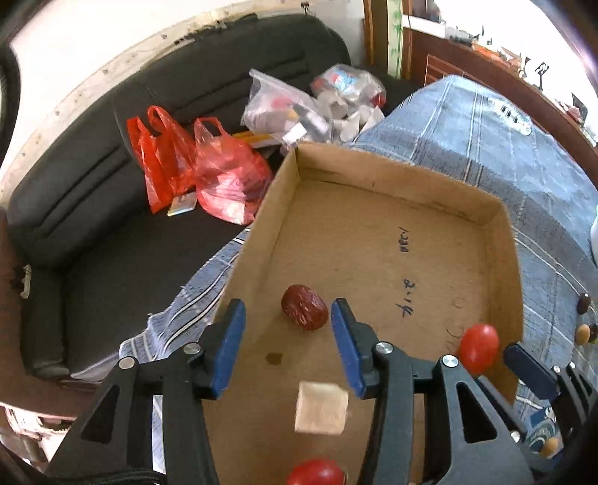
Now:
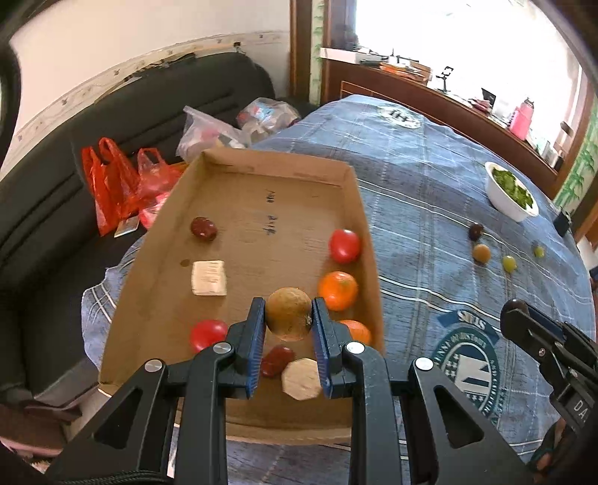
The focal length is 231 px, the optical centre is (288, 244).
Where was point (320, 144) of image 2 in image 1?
[450, 149]
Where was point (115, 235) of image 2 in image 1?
[168, 214]
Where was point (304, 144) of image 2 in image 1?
[432, 146]
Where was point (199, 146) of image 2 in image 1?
[270, 116]
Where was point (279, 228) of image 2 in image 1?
[418, 305]
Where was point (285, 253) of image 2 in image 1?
[422, 350]
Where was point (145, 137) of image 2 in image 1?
[203, 102]
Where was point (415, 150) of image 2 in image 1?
[535, 169]
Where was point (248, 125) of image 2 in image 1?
[326, 94]
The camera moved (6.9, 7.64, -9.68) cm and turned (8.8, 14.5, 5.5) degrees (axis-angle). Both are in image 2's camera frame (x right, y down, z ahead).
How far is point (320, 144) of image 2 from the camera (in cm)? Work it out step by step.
Match in image 1: (450, 149)
Lens distortion: too large to triangulate
Estimated depth ≈ 35.9 cm
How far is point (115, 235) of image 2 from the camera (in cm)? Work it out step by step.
Match in image 1: (168, 214)
Lens distortion: too large to triangulate
Estimated depth ≈ 68.2 cm
